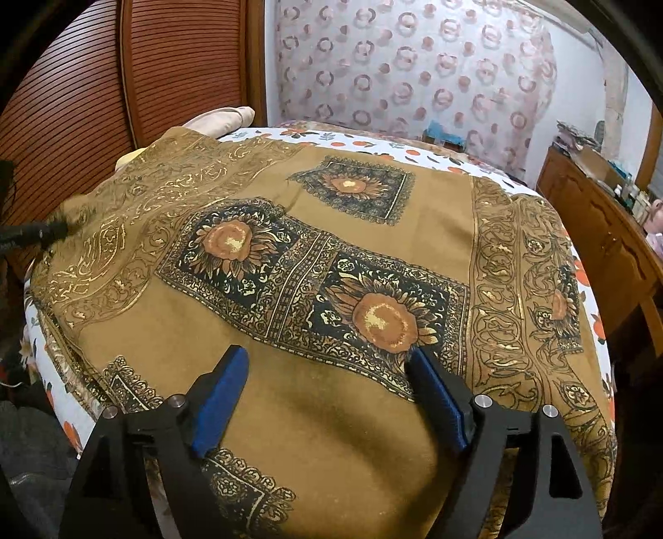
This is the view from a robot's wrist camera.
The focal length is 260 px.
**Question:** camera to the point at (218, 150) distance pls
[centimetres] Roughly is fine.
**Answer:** Approximately 30 cm.

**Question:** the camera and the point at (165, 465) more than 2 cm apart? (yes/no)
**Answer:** yes

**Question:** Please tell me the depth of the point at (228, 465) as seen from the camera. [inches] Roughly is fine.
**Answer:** Close to 3 in.

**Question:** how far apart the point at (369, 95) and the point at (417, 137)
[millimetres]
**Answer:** approx 484 mm

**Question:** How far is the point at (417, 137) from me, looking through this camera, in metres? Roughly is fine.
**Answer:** The point at (417, 137) sits about 1.65 m away.

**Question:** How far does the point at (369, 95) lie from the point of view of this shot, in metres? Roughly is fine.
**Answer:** 1.55 m.

